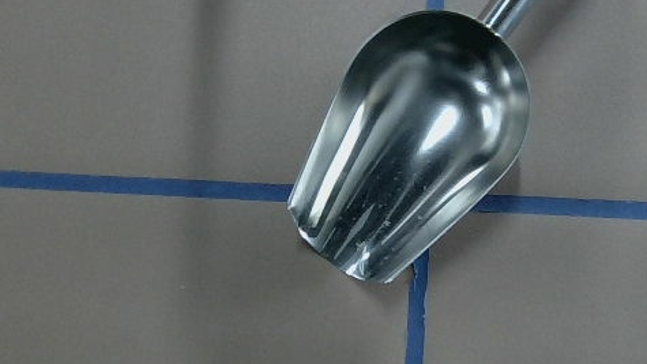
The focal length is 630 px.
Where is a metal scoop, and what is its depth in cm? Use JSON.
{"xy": [425, 123], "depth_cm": 33.4}
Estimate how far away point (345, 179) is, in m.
0.339
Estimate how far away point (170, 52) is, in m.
0.368
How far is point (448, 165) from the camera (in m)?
0.333
